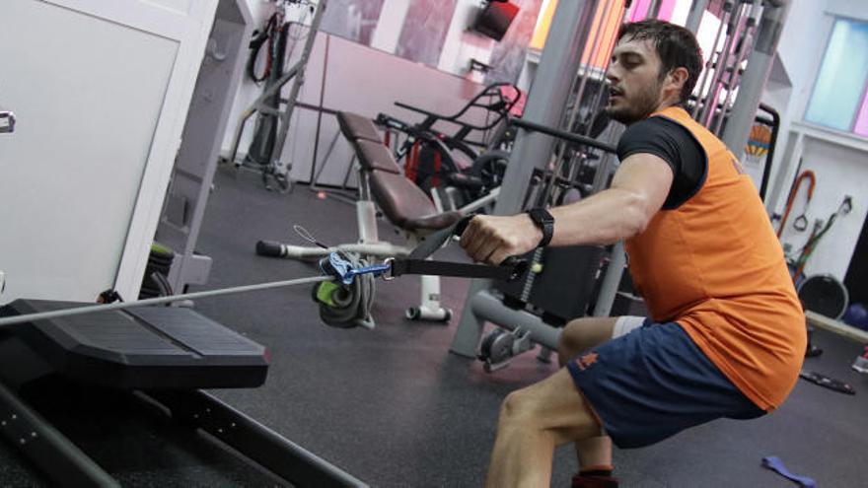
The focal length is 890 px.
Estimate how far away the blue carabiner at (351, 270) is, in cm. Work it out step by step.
Endpoints: (319, 261), (389, 271)
Physical size ≈ 11.8 cm
Size in the image = √((389 - 319)² + (271 - 261)²) = 71 px
Depth = focal length × physical size / size in the image = 890 × 11.8 / 71 = 147.9 cm
